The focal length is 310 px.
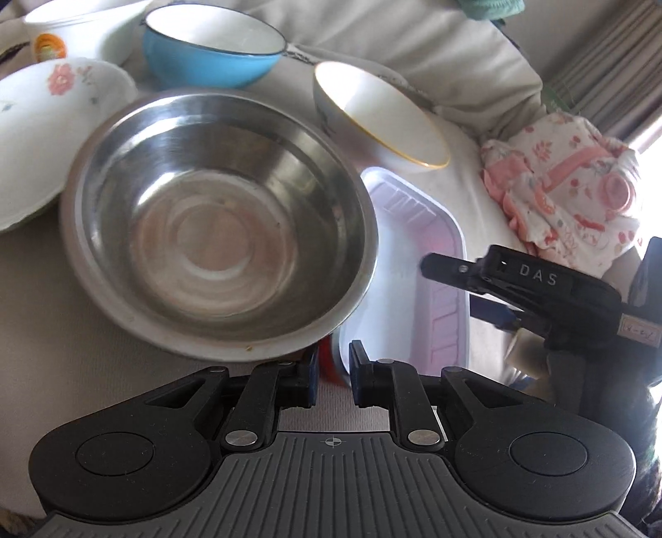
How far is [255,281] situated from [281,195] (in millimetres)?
67

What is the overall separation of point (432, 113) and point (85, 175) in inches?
25.79

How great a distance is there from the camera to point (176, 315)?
0.152m

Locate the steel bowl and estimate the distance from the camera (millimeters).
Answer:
[219, 224], 194 millimeters

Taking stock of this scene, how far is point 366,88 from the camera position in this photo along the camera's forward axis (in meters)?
0.292

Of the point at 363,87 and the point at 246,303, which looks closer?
the point at 246,303

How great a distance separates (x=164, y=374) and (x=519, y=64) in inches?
34.70

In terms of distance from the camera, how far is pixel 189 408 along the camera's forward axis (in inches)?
2.64

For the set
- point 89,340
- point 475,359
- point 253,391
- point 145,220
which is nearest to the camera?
point 253,391

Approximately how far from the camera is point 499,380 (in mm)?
282

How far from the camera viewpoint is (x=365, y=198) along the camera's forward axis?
18.8cm

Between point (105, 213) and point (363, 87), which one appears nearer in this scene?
point (105, 213)

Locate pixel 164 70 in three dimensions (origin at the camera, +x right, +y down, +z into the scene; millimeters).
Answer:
(-139, -166, 186)

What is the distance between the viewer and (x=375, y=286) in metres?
0.239

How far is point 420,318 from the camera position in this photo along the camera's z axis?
0.815ft

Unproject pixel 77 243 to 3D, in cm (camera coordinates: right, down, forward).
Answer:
(-10.7, -1.2, 9.7)

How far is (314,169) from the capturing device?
202 mm

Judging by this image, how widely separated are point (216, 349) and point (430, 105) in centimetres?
66.7
